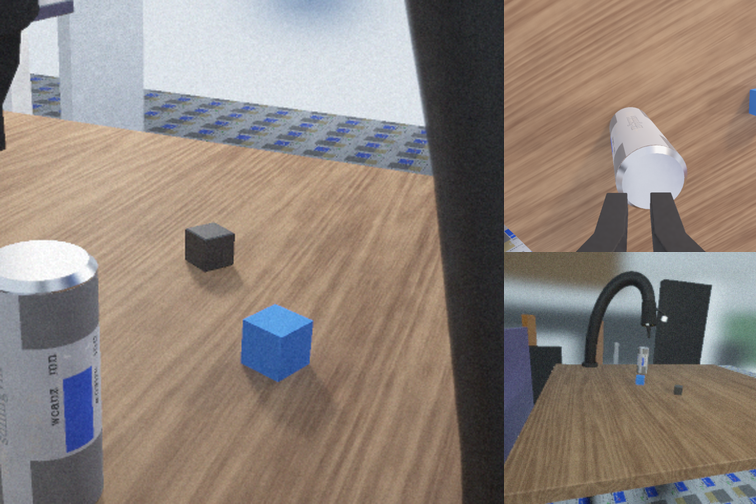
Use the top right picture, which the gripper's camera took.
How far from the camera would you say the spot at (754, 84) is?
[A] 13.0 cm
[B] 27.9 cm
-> B
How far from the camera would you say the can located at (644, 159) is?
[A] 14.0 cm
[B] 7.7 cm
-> A
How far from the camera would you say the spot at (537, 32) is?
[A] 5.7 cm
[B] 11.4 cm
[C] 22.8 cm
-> C
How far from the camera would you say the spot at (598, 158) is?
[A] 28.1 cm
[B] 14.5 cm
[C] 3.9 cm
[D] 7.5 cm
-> A
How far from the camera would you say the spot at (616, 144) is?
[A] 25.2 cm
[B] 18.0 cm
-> B
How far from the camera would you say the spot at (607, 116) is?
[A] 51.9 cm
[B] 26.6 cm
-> B
